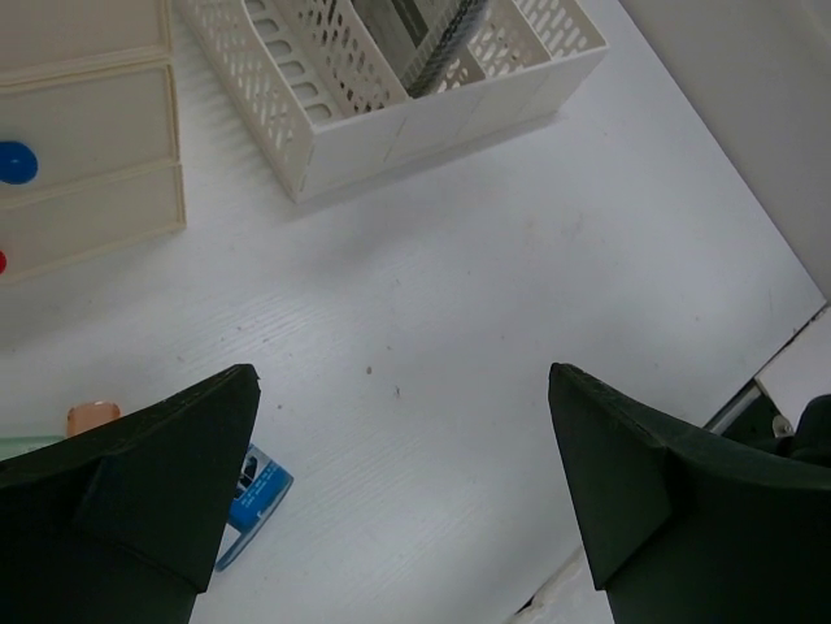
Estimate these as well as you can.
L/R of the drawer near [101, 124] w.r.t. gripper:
left
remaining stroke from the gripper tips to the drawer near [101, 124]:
14 cm
